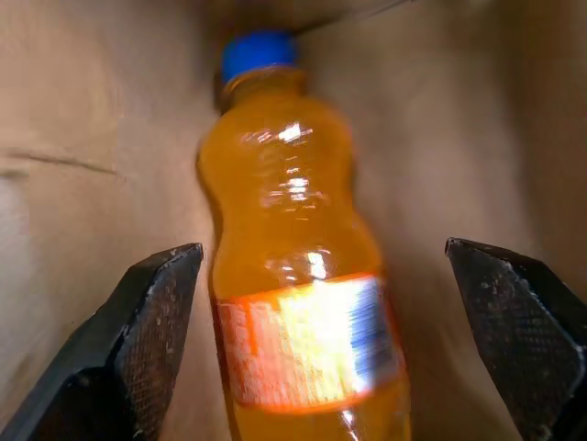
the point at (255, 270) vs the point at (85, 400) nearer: point at (85, 400)
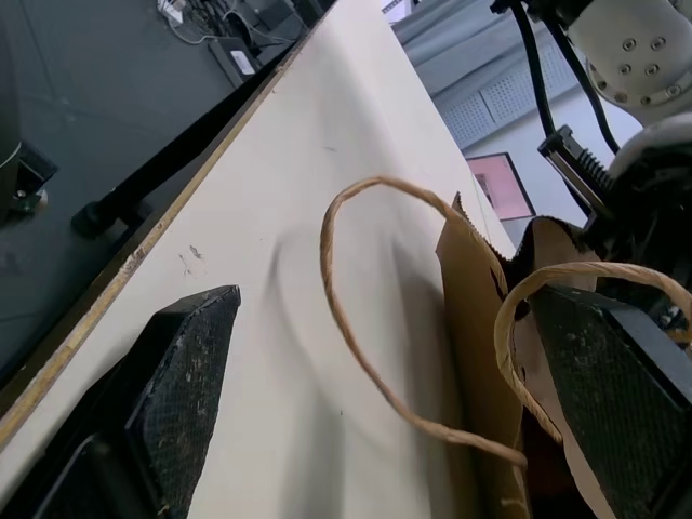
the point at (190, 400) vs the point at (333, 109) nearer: point at (190, 400)
